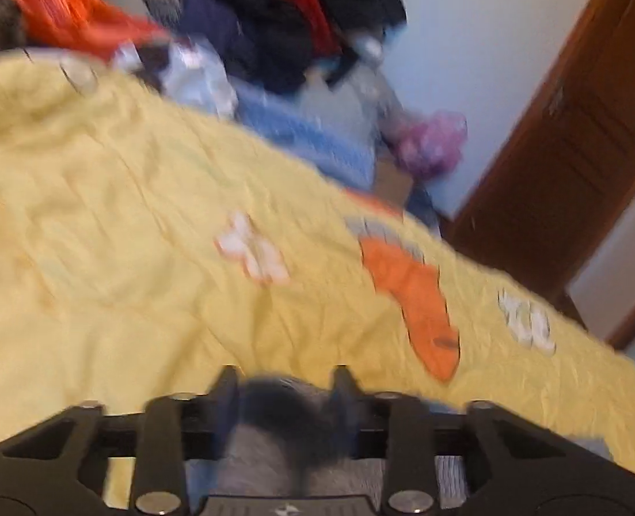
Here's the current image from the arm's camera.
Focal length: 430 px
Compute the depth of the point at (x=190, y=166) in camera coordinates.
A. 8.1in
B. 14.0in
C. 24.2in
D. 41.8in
B. 14.0in
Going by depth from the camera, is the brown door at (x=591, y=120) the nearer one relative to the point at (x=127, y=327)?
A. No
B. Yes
A. No
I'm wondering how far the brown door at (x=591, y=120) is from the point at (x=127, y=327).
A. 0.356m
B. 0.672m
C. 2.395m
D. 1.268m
C. 2.395m
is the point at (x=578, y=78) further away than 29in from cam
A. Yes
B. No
A. Yes
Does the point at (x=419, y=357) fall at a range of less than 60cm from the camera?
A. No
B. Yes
B. Yes
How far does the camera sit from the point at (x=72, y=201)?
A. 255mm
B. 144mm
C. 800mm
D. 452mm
A. 255mm
